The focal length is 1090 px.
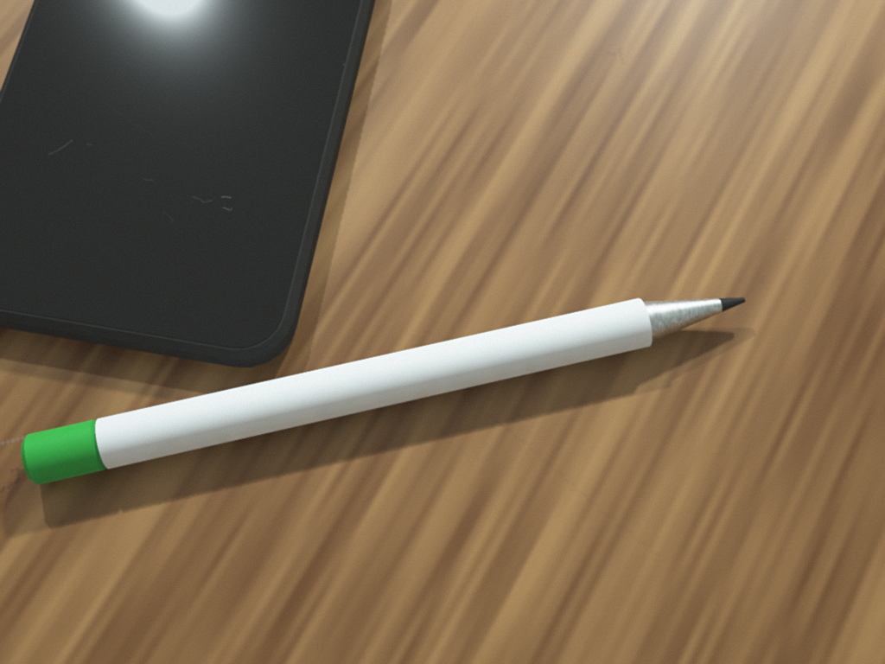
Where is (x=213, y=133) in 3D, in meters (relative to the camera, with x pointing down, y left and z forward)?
(-0.043, 0.049, 0.237)

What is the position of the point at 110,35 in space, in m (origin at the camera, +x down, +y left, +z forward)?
(-0.066, 0.075, 0.245)

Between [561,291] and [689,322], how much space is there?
2.8 centimetres

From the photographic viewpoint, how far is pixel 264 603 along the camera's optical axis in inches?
8.25

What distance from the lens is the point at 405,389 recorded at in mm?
216

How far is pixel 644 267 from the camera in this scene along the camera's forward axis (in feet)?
0.77

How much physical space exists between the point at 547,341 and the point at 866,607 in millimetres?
79

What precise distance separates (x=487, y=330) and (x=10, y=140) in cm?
11.1

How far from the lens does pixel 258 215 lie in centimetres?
23.0

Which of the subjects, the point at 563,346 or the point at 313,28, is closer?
the point at 563,346

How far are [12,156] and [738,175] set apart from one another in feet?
0.52

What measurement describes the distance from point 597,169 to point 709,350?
48 millimetres

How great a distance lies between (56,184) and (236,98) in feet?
0.14

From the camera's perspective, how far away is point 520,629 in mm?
208

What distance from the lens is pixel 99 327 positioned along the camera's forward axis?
22.1 cm

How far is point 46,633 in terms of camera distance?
208mm

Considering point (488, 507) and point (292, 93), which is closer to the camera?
point (488, 507)

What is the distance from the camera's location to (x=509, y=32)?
255 mm

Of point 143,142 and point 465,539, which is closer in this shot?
point 465,539

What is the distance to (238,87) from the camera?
0.24 metres

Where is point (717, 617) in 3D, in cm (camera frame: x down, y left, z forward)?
(5.4, -5.2, 20.8)
